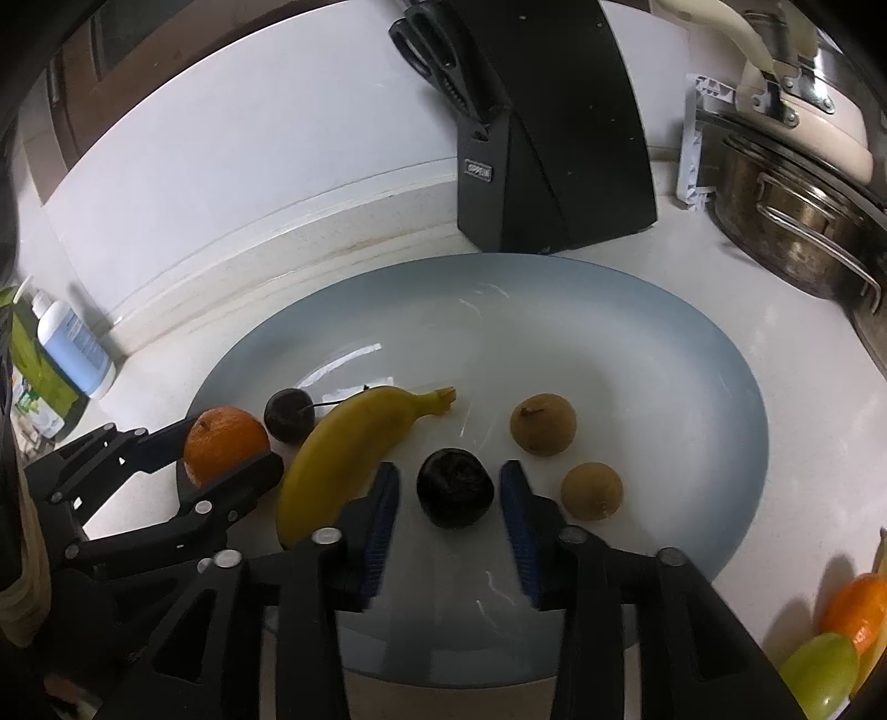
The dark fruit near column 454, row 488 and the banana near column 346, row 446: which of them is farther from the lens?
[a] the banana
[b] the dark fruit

a

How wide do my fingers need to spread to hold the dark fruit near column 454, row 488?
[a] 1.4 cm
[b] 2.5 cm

b

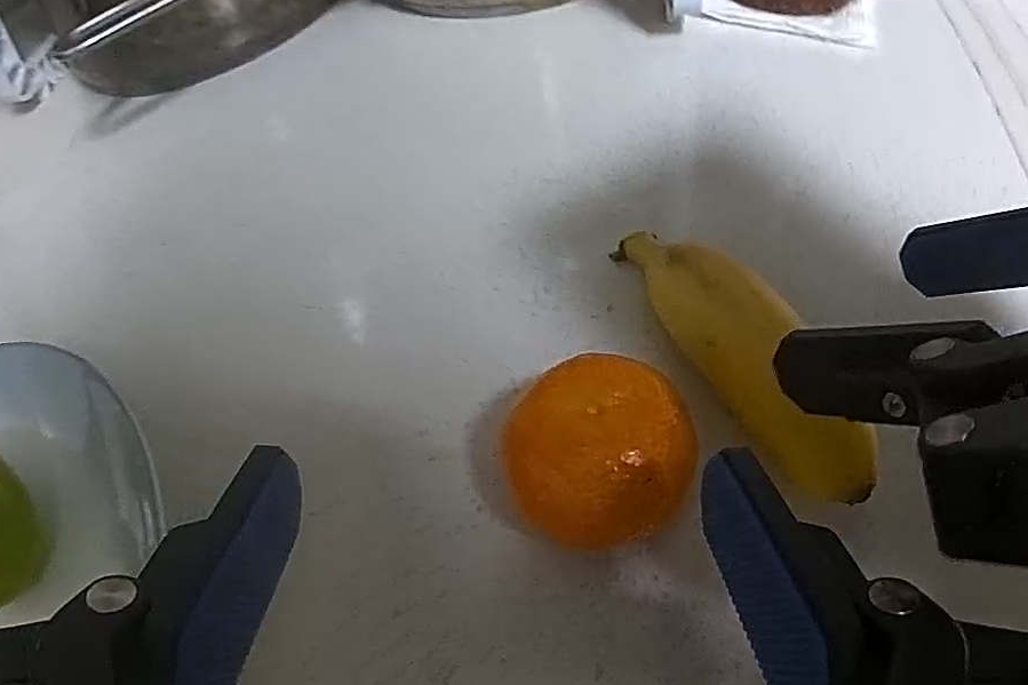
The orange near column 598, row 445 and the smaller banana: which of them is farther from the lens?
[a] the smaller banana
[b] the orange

a

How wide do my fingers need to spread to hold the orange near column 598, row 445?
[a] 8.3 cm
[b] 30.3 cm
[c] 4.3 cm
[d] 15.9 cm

c

